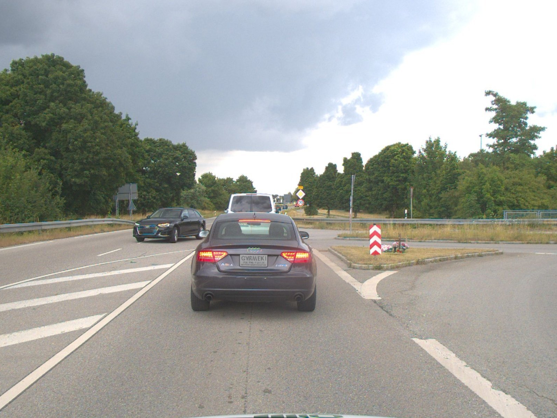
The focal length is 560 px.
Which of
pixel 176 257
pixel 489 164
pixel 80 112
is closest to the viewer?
pixel 176 257

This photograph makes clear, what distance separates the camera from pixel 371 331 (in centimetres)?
695

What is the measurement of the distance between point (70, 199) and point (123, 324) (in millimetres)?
36220

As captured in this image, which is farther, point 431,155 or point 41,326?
point 431,155

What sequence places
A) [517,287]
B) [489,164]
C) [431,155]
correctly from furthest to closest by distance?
1. [431,155]
2. [489,164]
3. [517,287]

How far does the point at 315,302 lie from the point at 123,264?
321 inches

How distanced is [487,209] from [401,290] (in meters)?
31.1

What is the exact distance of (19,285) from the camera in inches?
414

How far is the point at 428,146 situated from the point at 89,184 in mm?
36421

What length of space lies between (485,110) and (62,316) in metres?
43.7

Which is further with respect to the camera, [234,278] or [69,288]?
[69,288]

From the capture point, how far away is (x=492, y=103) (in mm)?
45016

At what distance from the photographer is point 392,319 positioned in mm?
7583

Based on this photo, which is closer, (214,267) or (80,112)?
(214,267)

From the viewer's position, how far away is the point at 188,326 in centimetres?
716

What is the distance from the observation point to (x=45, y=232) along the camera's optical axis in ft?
95.2

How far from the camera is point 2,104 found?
1572 inches

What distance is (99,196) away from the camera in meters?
48.8

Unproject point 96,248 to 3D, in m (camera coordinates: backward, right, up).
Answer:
(-19.45, -6.33, -1.33)

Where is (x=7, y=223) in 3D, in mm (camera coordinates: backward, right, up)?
(-25241, -12274, -642)

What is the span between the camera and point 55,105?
39.5 m

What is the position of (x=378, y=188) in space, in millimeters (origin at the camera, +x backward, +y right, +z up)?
(-68616, 12181, 2406)

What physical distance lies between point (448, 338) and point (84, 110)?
120ft
